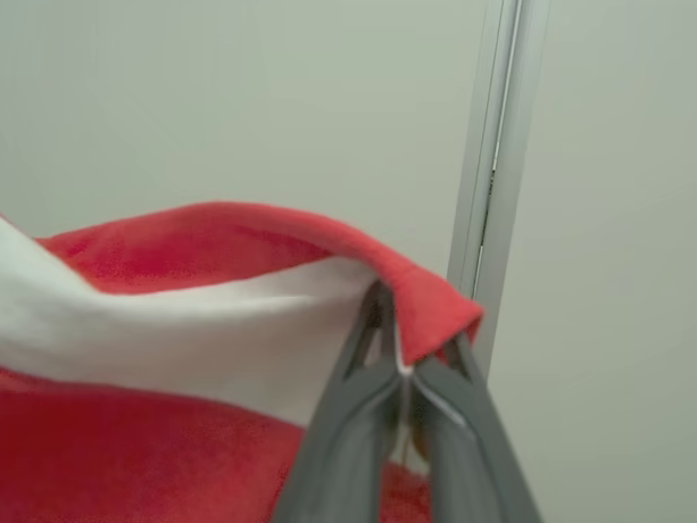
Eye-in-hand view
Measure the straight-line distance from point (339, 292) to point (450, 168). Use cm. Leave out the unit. 61.0
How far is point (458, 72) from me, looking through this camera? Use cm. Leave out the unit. 67.6
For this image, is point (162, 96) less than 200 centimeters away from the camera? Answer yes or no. yes
